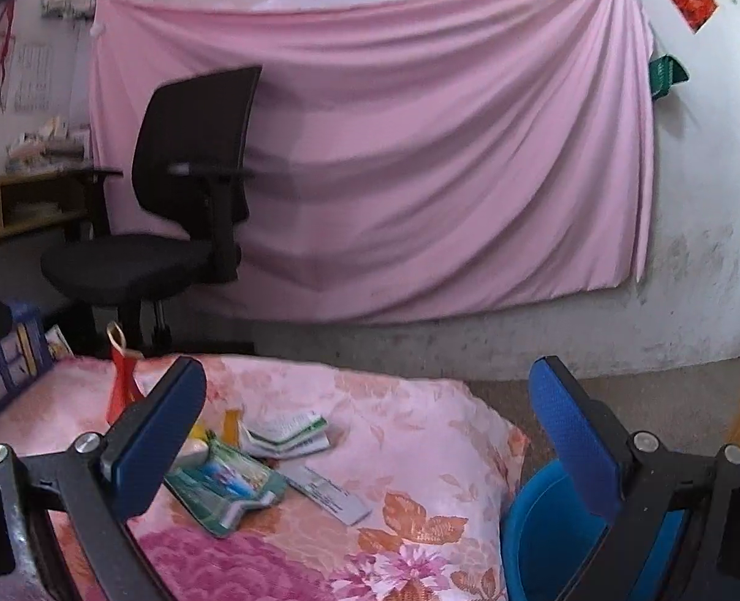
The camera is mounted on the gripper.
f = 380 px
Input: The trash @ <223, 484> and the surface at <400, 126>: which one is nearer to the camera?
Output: It's the trash @ <223, 484>.
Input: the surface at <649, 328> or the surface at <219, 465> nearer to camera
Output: I'd say the surface at <219, 465>.
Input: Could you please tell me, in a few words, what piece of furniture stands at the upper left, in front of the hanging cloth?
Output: A black office chair
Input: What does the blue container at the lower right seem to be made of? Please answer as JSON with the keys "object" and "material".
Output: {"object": "blue container", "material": "plastic"}
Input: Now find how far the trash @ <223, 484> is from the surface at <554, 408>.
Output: Best guess: 0.220 m.
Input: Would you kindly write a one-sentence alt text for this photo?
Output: A robot gripper reaches over a floral-covered surface with a few small packets on it, in a room with a pink cloth hanging on the wall.
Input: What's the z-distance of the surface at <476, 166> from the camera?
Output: 0.966 m.
